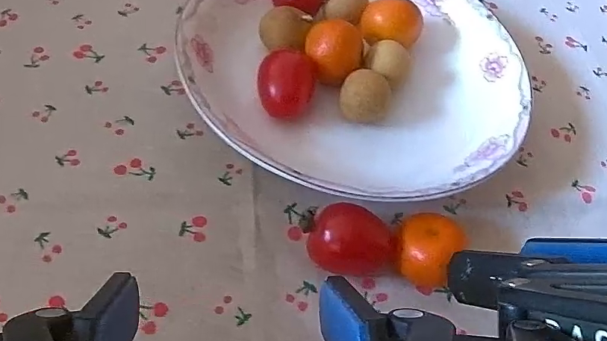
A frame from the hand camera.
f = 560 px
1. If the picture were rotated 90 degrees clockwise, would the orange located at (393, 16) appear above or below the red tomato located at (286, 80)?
below
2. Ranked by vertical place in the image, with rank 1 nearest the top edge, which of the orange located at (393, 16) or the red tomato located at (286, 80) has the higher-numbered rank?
the red tomato
